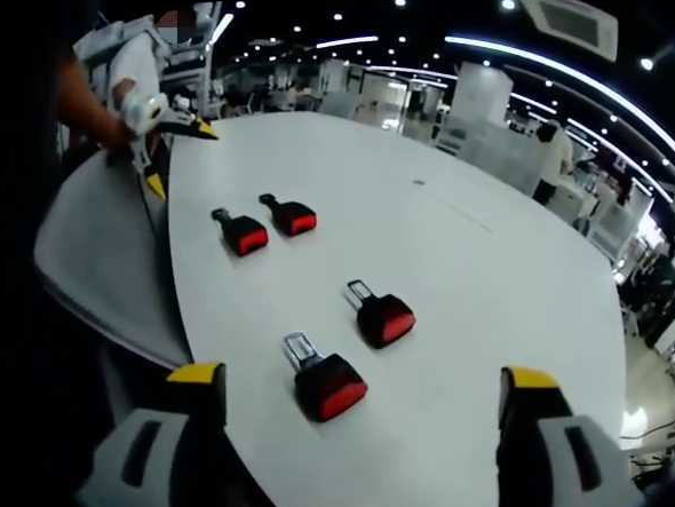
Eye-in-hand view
Q: Looking at this photo, is the spot at pixel (550, 305) or the spot at pixel (241, 380) farther from where the picture was taken?
A: the spot at pixel (550, 305)
Q: What's the camera depth reading for the spot at pixel (333, 143), in meters?
A: 0.891 m
Q: Compared with the spot at pixel (330, 69), is the spot at pixel (223, 163) closer to the camera? Return a boolean.
A: true
Q: Tell me the distance from the viewpoint to the spot at pixel (390, 267). Answer in meters.
A: 0.335 m
Q: how far apart the spot at pixel (223, 163) and the spot at pixel (330, 69)
Answer in meters.
A: 5.716 m
